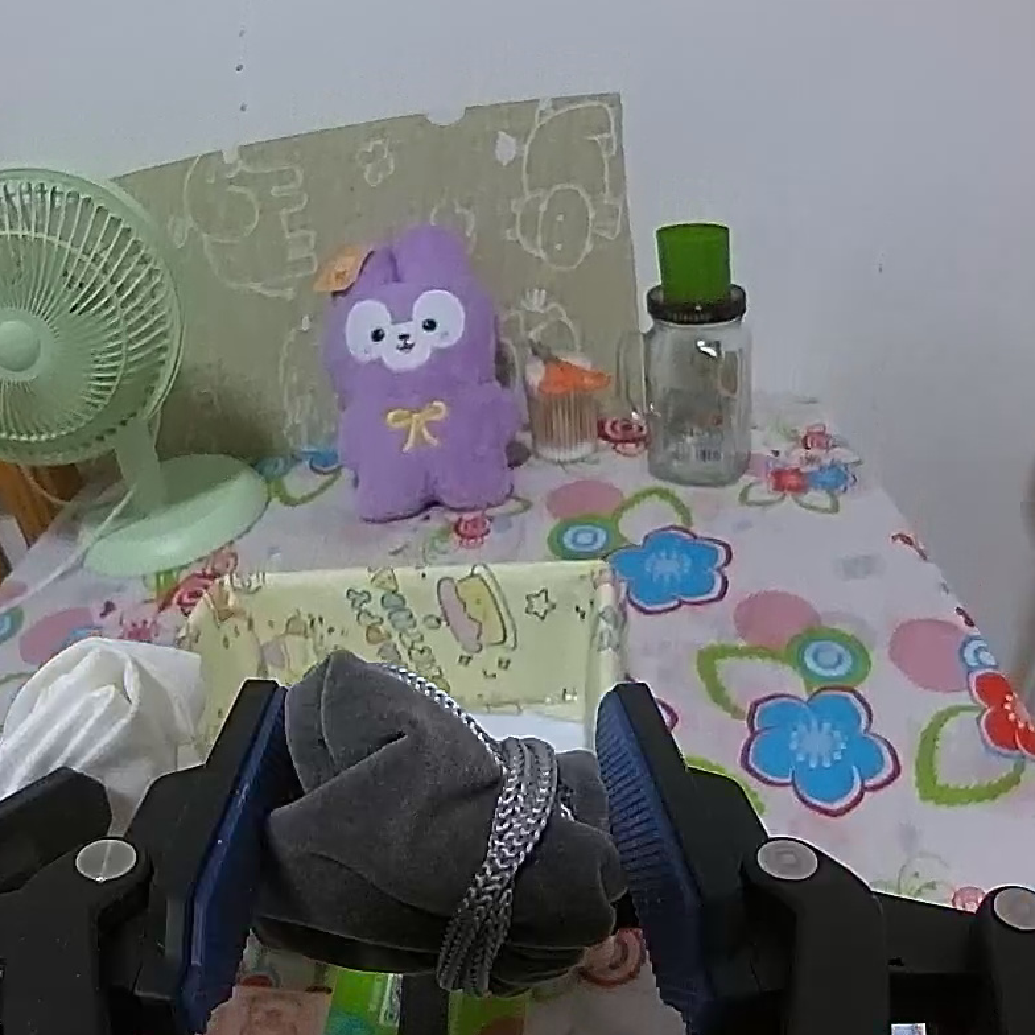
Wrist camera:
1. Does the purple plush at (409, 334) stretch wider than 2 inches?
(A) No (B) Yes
B
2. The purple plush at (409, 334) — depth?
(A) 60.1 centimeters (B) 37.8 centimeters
A
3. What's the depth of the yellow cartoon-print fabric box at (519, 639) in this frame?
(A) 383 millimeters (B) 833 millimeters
A
